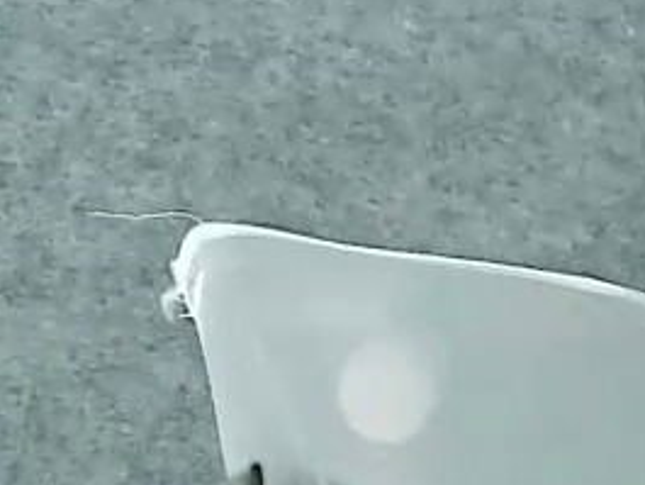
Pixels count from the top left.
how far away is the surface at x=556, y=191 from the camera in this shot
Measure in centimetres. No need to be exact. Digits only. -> 37
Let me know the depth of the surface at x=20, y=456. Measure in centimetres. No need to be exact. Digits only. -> 31
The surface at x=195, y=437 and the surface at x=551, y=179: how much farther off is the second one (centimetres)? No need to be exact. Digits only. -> 6
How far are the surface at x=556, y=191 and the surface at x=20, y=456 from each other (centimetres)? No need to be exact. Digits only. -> 19
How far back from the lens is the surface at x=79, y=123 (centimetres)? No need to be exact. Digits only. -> 36
